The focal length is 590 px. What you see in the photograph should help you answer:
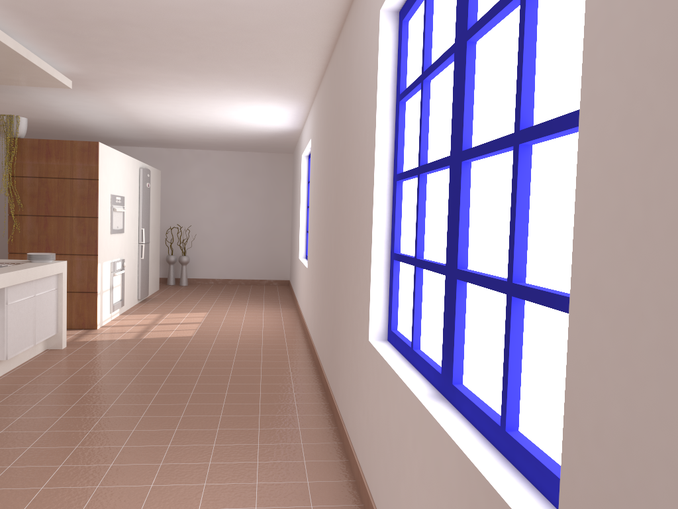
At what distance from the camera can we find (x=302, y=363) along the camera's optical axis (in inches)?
200

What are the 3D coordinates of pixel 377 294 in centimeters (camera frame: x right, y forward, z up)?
(17, 259, -18)

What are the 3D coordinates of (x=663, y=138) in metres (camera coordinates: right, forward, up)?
(0.38, 0.69, 0.14)

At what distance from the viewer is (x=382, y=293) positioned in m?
2.60

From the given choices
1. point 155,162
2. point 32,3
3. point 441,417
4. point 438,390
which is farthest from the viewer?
point 155,162

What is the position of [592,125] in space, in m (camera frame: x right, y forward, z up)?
(0.36, 0.84, 0.18)

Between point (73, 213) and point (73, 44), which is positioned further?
point (73, 213)

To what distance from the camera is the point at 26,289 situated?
4.59 m

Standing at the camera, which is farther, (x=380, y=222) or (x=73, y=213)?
(x=73, y=213)

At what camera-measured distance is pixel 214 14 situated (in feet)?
12.1

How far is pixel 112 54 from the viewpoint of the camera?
4634 millimetres

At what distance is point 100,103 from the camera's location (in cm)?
671

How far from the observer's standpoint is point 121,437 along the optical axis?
10.7ft

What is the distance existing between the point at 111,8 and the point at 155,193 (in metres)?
6.01

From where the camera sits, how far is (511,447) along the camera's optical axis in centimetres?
130

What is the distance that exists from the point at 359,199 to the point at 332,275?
120 centimetres

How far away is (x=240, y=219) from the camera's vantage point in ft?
36.3

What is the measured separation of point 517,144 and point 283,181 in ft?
32.8

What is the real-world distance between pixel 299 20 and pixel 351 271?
1703 millimetres

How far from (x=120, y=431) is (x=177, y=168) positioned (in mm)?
8155

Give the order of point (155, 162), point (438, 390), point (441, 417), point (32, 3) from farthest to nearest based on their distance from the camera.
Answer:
point (155, 162), point (32, 3), point (438, 390), point (441, 417)

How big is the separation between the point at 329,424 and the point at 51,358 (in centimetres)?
278

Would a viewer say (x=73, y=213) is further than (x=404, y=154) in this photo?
Yes
